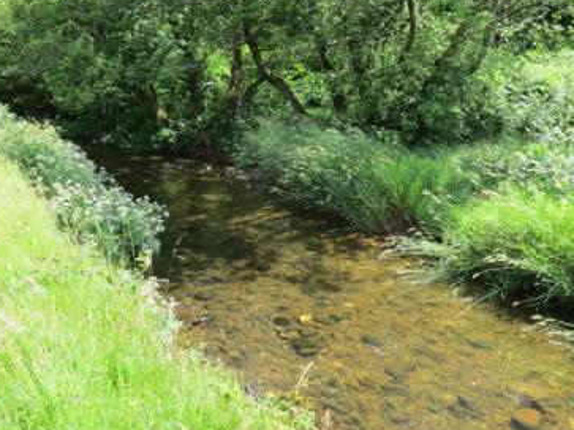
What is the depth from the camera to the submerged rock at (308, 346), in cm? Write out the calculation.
Edges: (290, 342), (320, 352)
Actual size across the line of sight: about 33.3 cm
Size in the image = sqrt((320 - 290)^2 + (352 - 342)^2) = 32 px
Focal length: about 540 px
Distance from the camera = focal length * actual size / size in the image = 540 * 33.3 / 32 = 561.9 cm
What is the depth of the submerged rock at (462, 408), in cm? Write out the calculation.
Edges: (448, 407), (477, 407)
Actual size across the line of sight: about 25.1 cm
Size in the image = 477 - 448 = 29 px
Distance from the camera = focal length * actual size / size in the image = 540 * 25.1 / 29 = 467.4 cm
